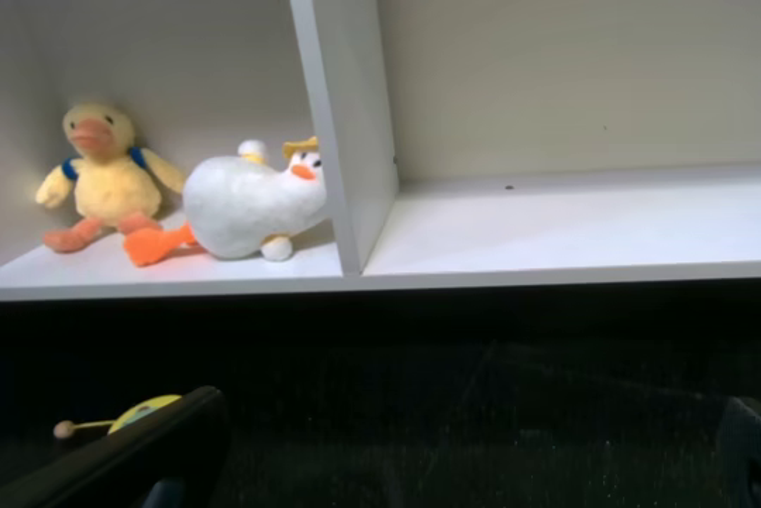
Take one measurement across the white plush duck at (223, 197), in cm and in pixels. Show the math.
Real size ≈ 7.5 cm
Endpoints: (221, 157), (227, 257)
Size in the image = √((227 - 221)² + (257 - 157)²) = 100 px
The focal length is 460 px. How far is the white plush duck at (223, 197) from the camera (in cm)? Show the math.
Distance from the camera = focal length × real size / size in the image = 460 × 7.5 / 100 = 34.5 cm
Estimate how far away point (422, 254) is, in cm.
34.0
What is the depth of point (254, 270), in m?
0.337
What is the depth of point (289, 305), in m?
0.448
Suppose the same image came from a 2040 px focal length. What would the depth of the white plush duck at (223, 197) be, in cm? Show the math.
Distance from the camera = focal length × real size / size in the image = 2040 × 7.5 / 100 = 153.0 cm
